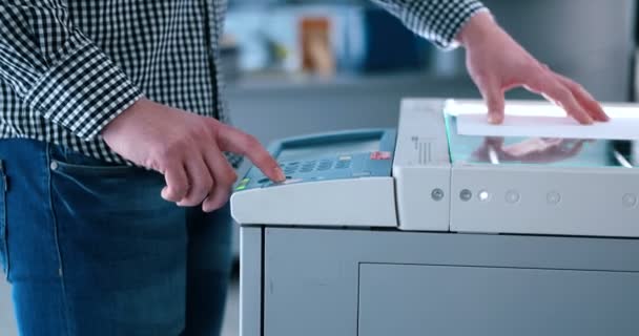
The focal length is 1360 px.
distance from camera to the machine side panel seen at x=320, y=204 ... 1.34 metres
distance from camera to the machine front panel seen at x=329, y=159 ... 1.48 metres
distance from camera to the point at x=163, y=17 ... 1.54 metres
distance from camera to the point at x=603, y=267 ... 1.33 metres
distance from camera to the point at x=348, y=198 ... 1.33 metres
distance from camera to the point at x=269, y=268 ... 1.36 metres
